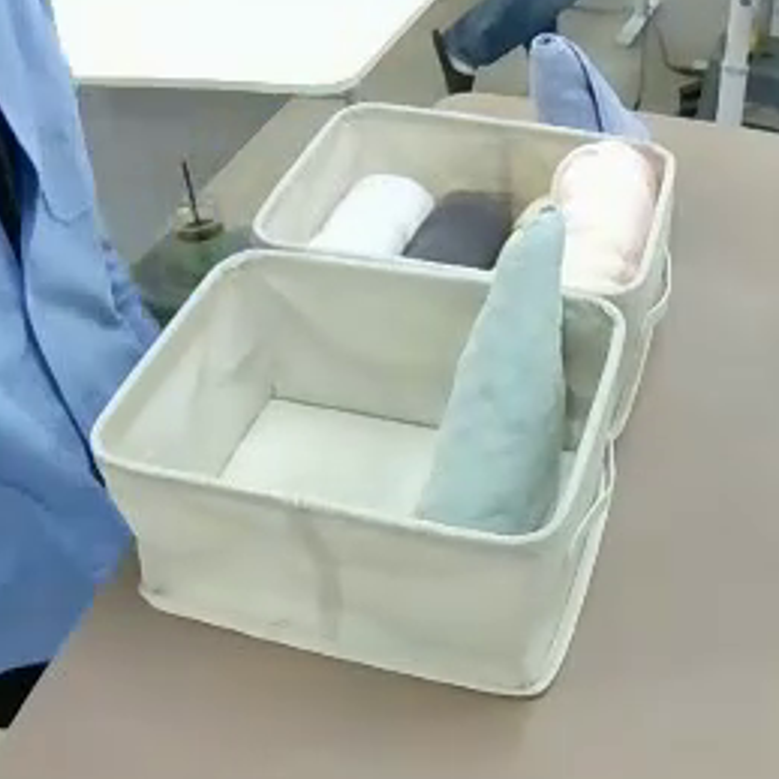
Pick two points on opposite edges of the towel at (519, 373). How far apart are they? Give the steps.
Actual span ≈ 6.6 cm
Edges: (461, 358), (563, 385)
Span in the image = √((563 - 461)² + (385 - 358)²) = 106 px
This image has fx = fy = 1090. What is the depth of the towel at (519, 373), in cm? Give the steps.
Distance = focal length × actual span / span in the image = 1090 × 6.6 / 106 = 67.9 cm
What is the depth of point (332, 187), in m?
0.872
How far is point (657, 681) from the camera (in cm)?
64.6
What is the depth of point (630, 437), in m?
0.794
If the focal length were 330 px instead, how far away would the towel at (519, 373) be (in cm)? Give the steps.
Distance = focal length × actual span / span in the image = 330 × 6.6 / 106 = 20.5 cm
